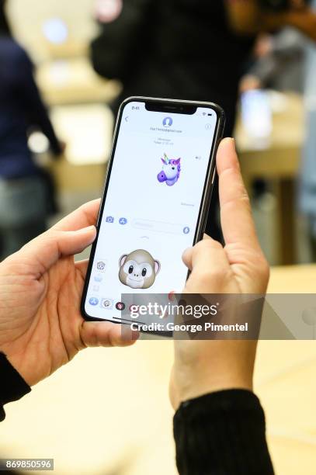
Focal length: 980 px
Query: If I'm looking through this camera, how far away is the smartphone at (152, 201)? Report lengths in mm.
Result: 609 mm
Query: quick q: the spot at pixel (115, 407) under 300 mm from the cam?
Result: no
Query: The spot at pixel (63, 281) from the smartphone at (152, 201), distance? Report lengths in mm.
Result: 82 mm
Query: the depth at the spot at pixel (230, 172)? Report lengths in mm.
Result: 557 mm
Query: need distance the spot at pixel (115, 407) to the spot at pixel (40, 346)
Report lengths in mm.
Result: 61 mm
